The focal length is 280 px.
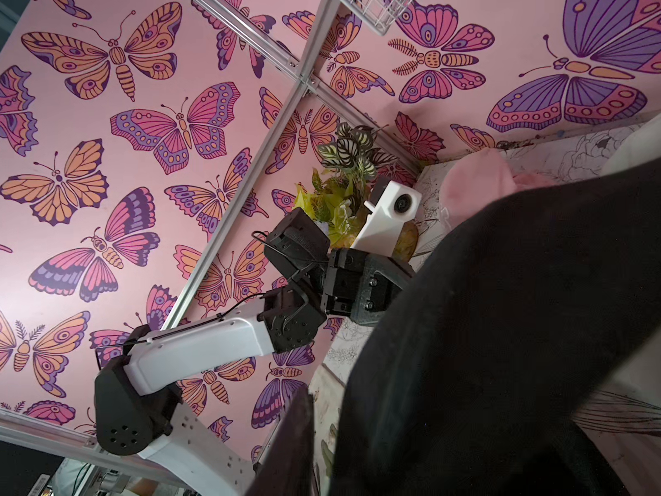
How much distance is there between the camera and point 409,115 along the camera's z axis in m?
0.647

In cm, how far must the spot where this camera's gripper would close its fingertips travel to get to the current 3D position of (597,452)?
29.7

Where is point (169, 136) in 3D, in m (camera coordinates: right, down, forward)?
(-0.387, -0.250, 0.666)

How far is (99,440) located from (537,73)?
73.9cm

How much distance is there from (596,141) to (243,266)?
0.726m

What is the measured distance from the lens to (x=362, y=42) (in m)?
0.526

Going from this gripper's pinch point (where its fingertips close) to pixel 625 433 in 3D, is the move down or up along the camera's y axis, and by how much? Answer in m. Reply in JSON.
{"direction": "down", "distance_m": 0.099}

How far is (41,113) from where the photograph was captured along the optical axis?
59.9cm

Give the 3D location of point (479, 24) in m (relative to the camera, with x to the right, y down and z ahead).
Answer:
(0.205, -0.287, 0.377)

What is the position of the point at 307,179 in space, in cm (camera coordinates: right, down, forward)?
(-6.5, -17.6, 76.4)

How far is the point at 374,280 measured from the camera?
0.267 meters

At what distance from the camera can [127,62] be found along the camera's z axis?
24.64 inches

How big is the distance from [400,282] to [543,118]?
41.8 centimetres

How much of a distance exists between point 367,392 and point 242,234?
2.348 feet

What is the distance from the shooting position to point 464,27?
1.292 feet

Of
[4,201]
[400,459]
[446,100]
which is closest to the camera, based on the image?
[400,459]

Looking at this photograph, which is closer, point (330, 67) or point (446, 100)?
point (446, 100)

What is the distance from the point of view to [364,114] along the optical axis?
0.747m

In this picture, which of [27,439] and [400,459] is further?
[27,439]

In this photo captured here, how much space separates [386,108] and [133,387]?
69.1 cm

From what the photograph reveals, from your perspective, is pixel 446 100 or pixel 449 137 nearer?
pixel 446 100

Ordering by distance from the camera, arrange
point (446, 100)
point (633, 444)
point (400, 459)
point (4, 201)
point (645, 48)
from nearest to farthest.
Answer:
point (400, 459), point (633, 444), point (645, 48), point (446, 100), point (4, 201)

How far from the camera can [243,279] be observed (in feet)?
2.476

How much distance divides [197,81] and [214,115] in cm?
8.0

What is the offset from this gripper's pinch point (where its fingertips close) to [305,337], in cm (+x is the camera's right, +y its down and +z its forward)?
(-3.3, 5.6, 26.0)

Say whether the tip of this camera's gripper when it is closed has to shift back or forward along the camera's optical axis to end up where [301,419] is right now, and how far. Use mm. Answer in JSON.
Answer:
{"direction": "back", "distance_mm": 20}

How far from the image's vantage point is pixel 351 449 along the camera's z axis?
64 millimetres
